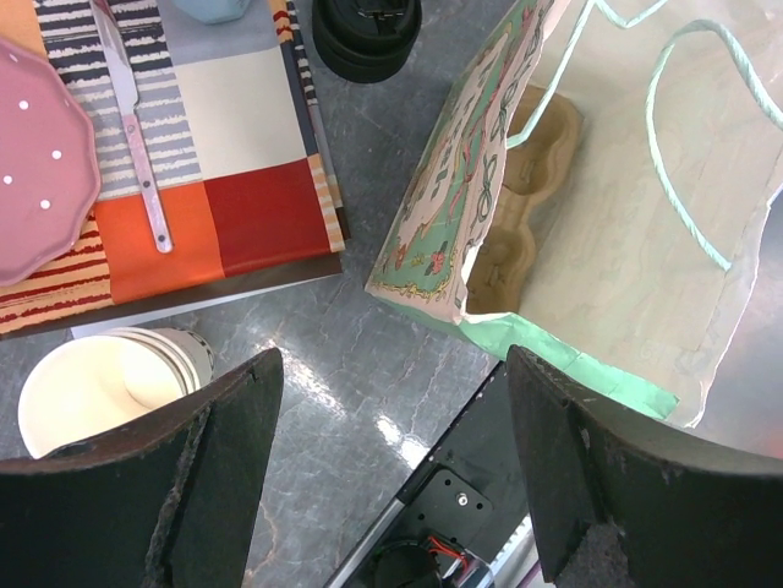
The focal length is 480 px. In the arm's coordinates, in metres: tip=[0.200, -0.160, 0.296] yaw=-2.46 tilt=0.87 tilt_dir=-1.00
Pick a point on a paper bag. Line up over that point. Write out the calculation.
Paper bag: pixel (624, 303)
Going straight down, the gripper lands at: (356, 311)
Error right in the picture ≈ 0.142 m
Error up in the picture ≈ 0.012 m
Picture right, in the arm's axes = (cos(yaw), sin(yaw)) = (cos(-2.46), sin(-2.46)) = (-0.777, -0.630)
Picture up, in the arm's axes = (-sin(yaw), cos(yaw)) = (0.630, -0.777)
Move = error right · picture right + error up · picture up = 0.142 · (-0.777, -0.630) + 0.012 · (0.630, -0.777) = (-0.103, -0.099) m
Target = tip + move = (0.200, -0.160) + (-0.103, -0.099) = (0.097, -0.259) m
Distance to move = √((-0.103)² + (-0.099)²) = 0.143 m
Lined up before the move (within 0.02 m)? 0.143 ≥ 0.02, so no
